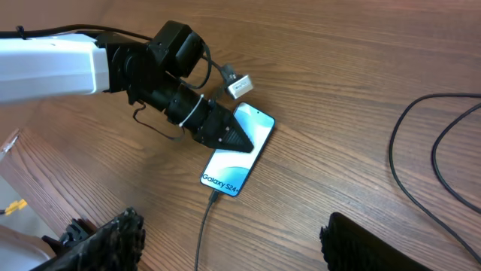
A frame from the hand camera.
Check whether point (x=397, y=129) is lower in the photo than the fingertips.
No.
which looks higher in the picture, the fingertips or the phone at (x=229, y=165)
The phone at (x=229, y=165) is higher in the picture.
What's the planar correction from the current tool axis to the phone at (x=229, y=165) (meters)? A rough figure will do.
Move 0.02 meters left and 0.16 meters down.
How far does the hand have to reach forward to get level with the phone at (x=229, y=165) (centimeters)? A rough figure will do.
Estimated 31 centimeters.
